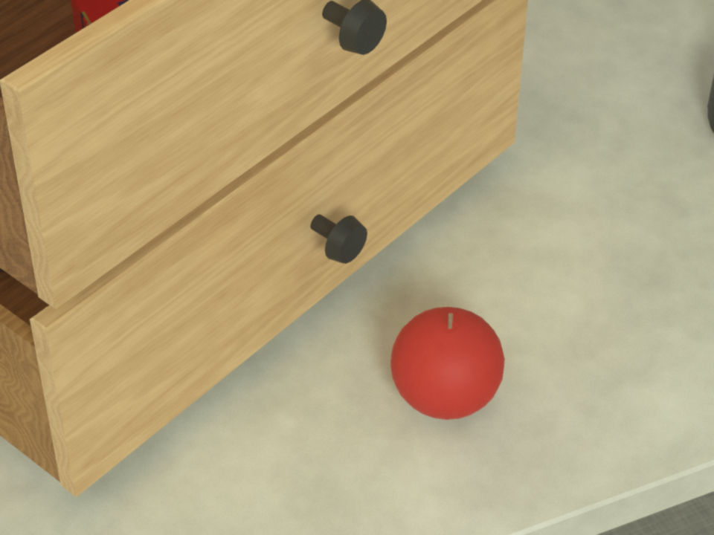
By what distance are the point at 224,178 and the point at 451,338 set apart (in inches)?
6.65

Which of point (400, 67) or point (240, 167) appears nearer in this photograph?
point (240, 167)

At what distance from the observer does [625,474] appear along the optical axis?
0.959m

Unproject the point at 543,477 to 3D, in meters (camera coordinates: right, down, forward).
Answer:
(0.103, 0.116, 0.957)

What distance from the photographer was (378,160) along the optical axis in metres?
0.998

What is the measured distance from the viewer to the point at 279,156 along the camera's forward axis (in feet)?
3.007

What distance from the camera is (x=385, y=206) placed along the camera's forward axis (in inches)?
40.60

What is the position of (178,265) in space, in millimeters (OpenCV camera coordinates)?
(-92, -1, 889)

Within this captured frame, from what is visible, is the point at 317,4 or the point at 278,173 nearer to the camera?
the point at 317,4

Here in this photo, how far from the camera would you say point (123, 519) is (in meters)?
0.935

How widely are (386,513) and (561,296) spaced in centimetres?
19.7

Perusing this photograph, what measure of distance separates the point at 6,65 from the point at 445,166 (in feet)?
0.926

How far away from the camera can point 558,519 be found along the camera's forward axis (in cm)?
93.8

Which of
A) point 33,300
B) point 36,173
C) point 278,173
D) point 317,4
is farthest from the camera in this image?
point 33,300

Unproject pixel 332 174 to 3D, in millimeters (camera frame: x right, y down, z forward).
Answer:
(-14, -52, 965)

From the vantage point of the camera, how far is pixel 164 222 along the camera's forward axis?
84.2cm

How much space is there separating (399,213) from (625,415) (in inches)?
7.24

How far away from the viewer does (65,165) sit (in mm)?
761

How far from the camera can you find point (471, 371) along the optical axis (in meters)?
0.947

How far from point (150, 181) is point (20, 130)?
97 millimetres

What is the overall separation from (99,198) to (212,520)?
22.5cm

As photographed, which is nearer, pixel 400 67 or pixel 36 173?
pixel 36 173

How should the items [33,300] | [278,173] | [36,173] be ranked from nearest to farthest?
[36,173] → [278,173] → [33,300]
